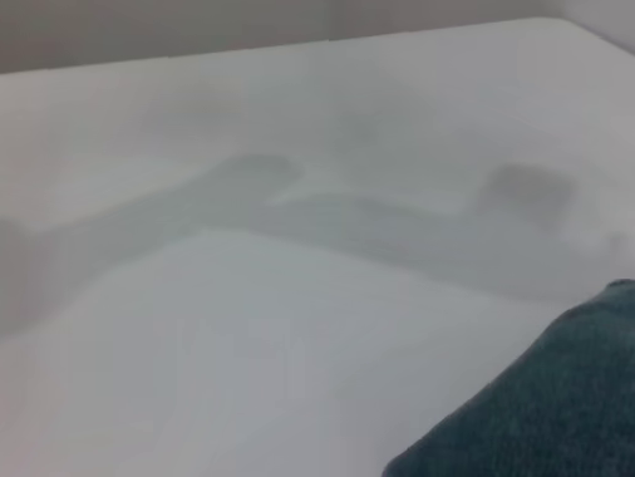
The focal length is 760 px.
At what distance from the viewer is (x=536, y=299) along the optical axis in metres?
0.360

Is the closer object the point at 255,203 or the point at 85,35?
the point at 255,203

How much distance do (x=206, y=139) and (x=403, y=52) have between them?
0.761 feet

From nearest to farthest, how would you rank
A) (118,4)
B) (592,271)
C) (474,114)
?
(592,271) < (474,114) < (118,4)

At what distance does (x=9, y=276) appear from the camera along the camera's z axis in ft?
1.307

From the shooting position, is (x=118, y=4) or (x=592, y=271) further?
(x=118, y=4)

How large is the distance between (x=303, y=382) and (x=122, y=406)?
7.3 cm

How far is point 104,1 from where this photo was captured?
1.106 metres

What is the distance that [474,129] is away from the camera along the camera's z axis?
0.528 meters

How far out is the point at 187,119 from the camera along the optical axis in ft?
1.860

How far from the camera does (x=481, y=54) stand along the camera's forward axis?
660mm

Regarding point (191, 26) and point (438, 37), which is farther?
point (191, 26)

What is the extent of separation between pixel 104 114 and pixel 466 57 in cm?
30.7

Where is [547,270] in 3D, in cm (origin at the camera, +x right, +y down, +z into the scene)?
(11.5, 1.6, 38.0)

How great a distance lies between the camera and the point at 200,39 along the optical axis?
1151 millimetres

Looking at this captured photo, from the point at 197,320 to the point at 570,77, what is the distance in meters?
0.394

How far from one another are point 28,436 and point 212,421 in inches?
2.79

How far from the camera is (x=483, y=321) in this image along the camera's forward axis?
347 mm

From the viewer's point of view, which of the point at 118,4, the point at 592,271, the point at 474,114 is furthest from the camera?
the point at 118,4

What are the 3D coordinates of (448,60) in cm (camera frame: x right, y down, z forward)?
(11.3, -15.3, 64.8)

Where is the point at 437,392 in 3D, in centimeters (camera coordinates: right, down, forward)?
(4.9, 6.3, 31.0)

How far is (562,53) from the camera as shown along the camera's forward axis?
65.1 cm

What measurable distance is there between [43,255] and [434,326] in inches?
8.40
